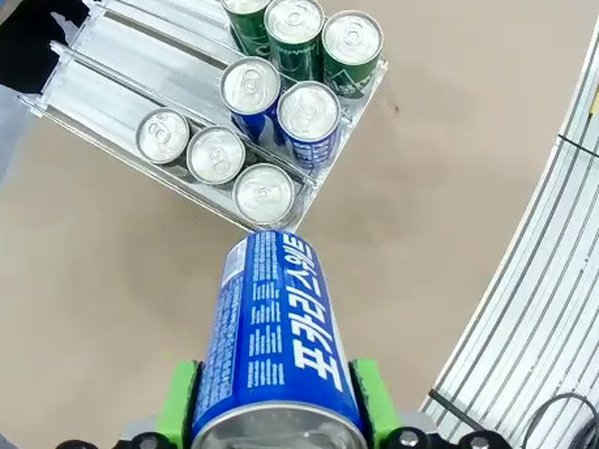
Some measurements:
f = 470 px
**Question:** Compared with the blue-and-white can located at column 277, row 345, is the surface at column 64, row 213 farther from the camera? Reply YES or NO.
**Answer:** YES

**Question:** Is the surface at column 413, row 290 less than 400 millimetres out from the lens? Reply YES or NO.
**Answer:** NO

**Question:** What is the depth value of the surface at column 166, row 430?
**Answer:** ~10.9 centimetres

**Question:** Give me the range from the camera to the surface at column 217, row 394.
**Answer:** ~11.4 centimetres

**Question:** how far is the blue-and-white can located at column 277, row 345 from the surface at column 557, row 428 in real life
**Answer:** ~69.0 centimetres

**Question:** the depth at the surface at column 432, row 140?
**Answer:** ~51.1 centimetres

